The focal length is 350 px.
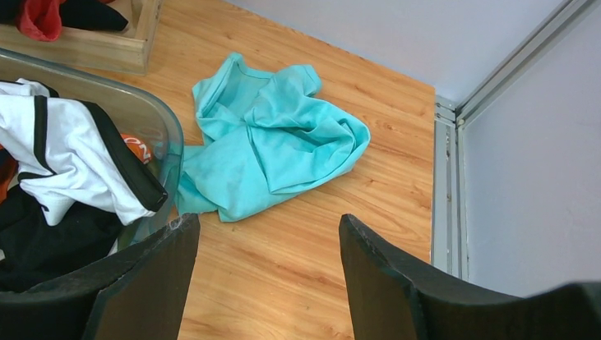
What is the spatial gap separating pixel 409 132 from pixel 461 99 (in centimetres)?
18.5

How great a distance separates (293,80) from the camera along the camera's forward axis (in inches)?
19.89

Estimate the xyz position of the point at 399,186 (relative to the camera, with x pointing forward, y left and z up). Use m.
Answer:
(0.546, -0.150, -0.026)

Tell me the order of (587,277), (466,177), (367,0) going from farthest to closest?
(466,177), (367,0), (587,277)

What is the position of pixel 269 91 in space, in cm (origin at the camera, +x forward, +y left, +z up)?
(50.8, 4.5, 11.2)

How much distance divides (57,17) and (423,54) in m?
0.573

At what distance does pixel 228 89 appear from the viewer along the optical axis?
511 millimetres

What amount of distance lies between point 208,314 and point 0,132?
0.260 m

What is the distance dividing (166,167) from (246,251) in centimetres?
13.9

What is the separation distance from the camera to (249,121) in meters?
0.467

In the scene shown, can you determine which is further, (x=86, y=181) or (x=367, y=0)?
(x=367, y=0)

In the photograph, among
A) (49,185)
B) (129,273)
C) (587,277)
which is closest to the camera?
(129,273)

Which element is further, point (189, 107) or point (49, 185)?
point (189, 107)

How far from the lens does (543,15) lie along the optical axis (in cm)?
57.1

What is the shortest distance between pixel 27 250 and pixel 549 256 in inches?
21.93

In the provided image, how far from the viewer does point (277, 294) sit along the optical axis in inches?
15.97

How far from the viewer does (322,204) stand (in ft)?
1.603

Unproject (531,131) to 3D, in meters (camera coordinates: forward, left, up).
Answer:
(0.547, -0.347, 0.057)

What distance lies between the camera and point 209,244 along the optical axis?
1.351 feet

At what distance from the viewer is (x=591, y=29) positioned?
512 millimetres

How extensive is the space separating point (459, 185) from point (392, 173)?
159 millimetres

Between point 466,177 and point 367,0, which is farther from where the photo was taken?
point 466,177

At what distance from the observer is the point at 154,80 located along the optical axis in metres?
0.514
